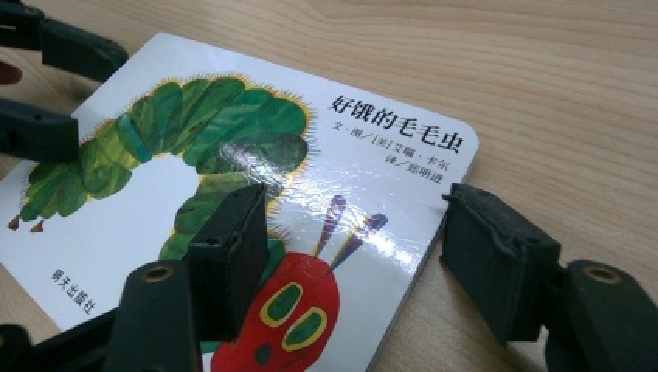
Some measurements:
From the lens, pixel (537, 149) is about 12 cm away.
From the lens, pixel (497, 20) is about 15 cm away.
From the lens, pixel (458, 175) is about 11 cm away.
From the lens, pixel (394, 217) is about 10 cm away.
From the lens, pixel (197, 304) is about 6 cm away.
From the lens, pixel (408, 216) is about 10 cm away.
